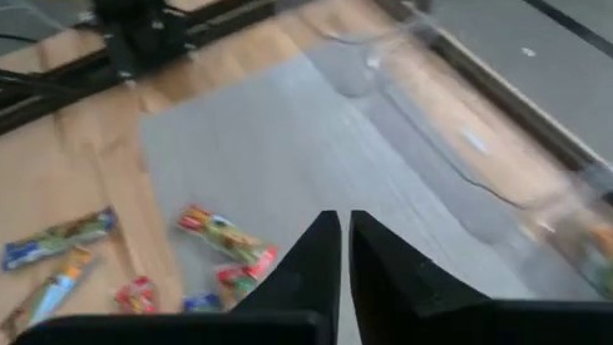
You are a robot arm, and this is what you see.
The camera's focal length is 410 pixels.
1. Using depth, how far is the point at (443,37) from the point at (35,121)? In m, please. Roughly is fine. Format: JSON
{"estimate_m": 0.62}
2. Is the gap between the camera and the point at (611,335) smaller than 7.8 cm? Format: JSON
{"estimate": true}
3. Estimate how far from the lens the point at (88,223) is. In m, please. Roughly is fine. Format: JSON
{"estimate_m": 0.48}
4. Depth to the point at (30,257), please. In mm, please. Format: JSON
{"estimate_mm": 467}
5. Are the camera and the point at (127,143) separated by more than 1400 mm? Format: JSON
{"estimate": false}
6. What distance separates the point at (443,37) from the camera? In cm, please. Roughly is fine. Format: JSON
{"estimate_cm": 58}
